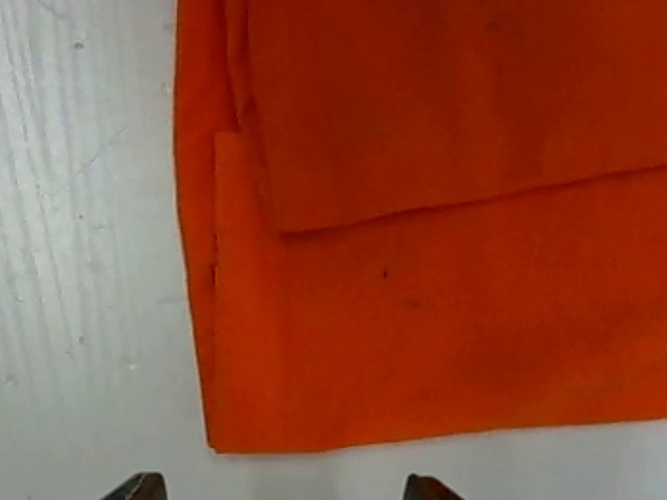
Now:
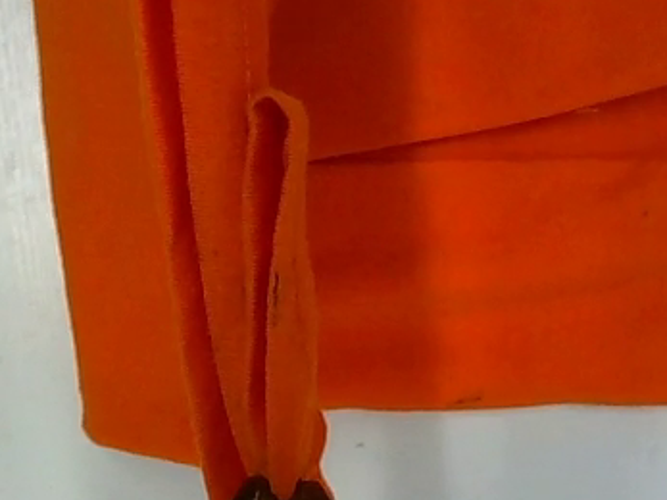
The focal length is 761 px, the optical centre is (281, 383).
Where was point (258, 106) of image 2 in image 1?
moved
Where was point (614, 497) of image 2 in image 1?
out of view
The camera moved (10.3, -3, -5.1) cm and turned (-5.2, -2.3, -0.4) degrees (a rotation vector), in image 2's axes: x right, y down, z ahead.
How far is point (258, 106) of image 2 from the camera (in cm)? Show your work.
In image 1: it moved, so can't triangulate
Depth ≈ 13.2 cm
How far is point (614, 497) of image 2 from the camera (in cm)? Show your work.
In image 1: out of view, so can't triangulate
Depth ≈ 28.3 cm
